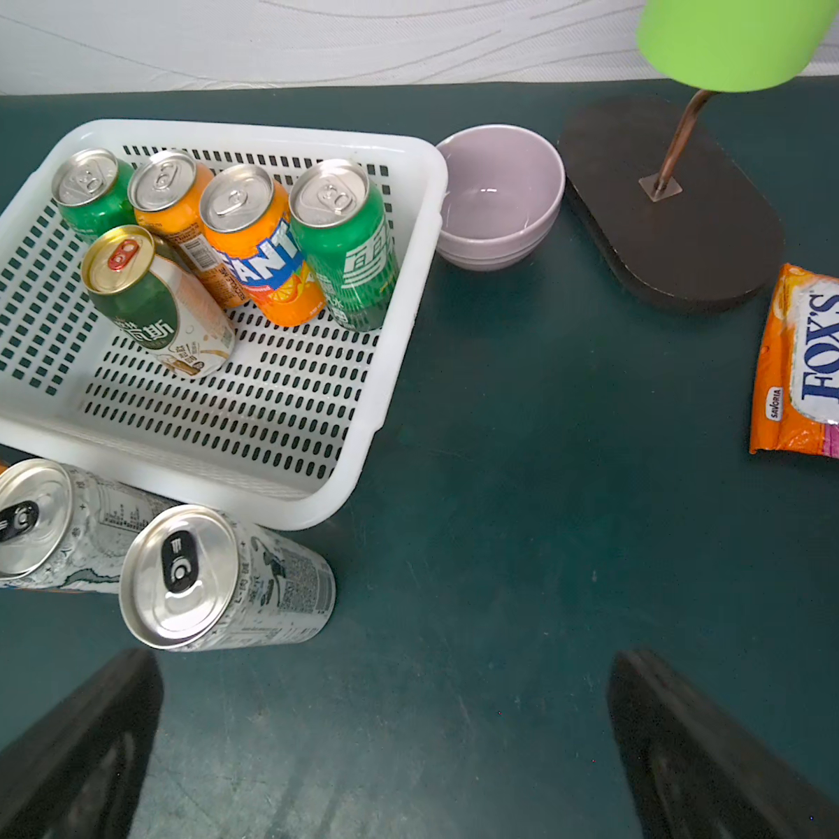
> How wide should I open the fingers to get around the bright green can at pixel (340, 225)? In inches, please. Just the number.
2.4
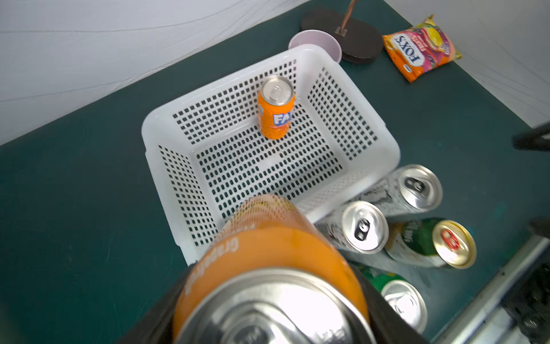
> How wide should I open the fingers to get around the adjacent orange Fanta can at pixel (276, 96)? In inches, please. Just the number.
2.2
